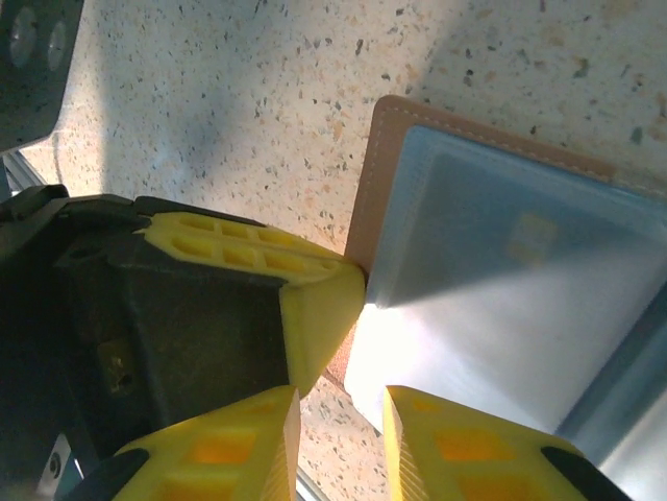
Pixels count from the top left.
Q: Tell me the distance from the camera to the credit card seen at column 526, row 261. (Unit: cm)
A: 9
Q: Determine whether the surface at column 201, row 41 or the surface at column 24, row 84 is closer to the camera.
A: surface at column 24, row 84
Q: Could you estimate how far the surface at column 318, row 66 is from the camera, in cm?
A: 13
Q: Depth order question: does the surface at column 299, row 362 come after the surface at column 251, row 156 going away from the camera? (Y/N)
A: N
